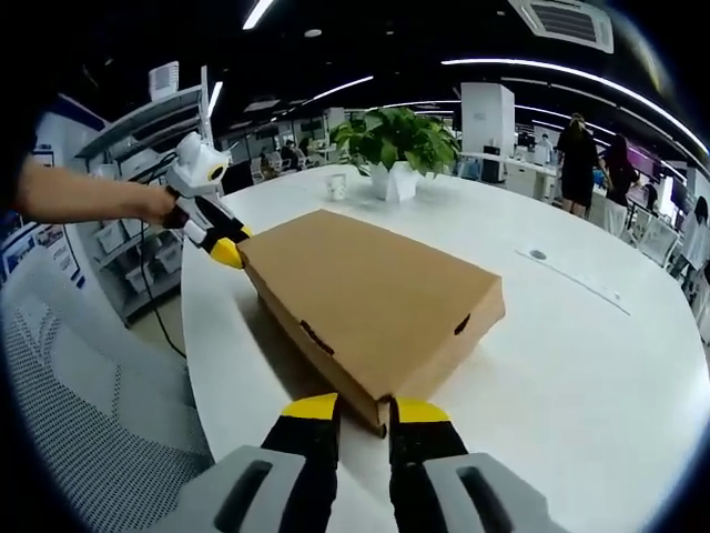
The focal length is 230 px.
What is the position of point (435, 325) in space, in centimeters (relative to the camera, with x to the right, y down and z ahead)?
(4.5, 2.5, 14.1)

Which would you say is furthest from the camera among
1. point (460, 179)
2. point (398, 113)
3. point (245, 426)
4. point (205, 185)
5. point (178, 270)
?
point (178, 270)

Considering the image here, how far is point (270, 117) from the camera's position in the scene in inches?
194.20

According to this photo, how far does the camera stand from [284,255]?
243 millimetres

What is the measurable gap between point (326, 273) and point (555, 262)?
461 mm

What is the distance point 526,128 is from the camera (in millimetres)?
4037

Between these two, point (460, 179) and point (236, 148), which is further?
point (236, 148)

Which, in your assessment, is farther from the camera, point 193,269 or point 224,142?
point 224,142

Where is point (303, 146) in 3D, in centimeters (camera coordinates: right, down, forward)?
(-156.2, -365.6, 516.9)

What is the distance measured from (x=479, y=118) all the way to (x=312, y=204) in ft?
17.768

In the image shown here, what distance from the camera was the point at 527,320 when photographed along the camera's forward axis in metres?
0.258

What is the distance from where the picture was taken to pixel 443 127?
0.538m

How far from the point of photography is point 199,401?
0.194 metres

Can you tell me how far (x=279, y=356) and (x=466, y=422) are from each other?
0.209 m

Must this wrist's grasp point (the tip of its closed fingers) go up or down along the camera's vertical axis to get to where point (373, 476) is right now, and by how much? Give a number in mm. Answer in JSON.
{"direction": "down", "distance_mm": 95}

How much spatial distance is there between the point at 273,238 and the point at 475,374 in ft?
0.940

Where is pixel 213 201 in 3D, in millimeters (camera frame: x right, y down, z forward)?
(-227, -129, 285)

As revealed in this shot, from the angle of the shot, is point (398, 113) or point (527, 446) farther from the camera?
point (398, 113)

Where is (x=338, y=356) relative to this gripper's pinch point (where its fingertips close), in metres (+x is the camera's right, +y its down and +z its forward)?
(-0.026, -0.014, 0.004)

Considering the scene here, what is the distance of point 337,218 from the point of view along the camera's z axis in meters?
0.304

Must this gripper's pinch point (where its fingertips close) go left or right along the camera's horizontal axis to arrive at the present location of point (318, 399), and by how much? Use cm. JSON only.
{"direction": "left", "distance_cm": 3.2}

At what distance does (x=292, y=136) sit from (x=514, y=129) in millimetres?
5908

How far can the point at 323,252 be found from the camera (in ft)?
0.770

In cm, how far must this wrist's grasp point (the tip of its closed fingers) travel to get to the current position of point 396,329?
3.4

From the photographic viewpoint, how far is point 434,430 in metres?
0.075

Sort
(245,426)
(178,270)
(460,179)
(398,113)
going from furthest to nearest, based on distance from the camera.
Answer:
(178,270) > (460,179) > (398,113) > (245,426)

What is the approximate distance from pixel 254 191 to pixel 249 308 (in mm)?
1128
